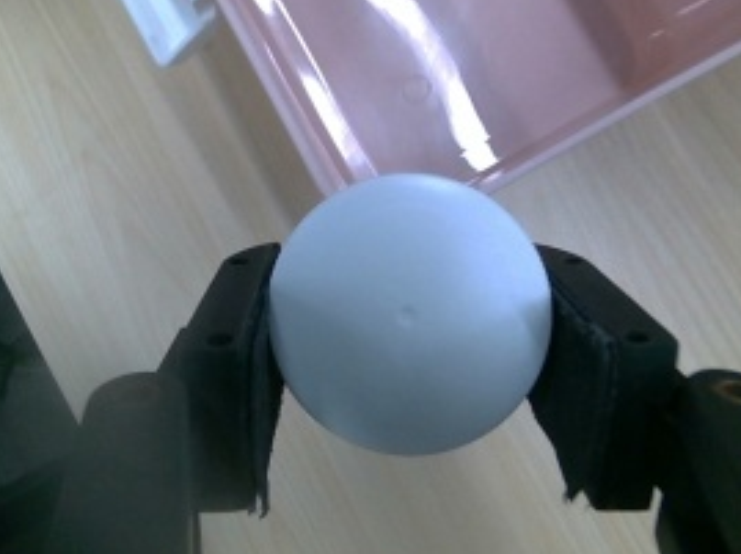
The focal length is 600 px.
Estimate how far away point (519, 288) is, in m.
0.084
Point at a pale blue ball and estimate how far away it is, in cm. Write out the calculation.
Pixel: (411, 332)
Opposite edges: (271, 314), (549, 314)
Size in the image = 549 - 271 = 278 px
True size: about 4.0 cm
Depth = focal length * true size / size in the image = 600 * 4.0 / 278 = 8.6 cm
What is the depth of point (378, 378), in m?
0.083
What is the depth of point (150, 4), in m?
0.187
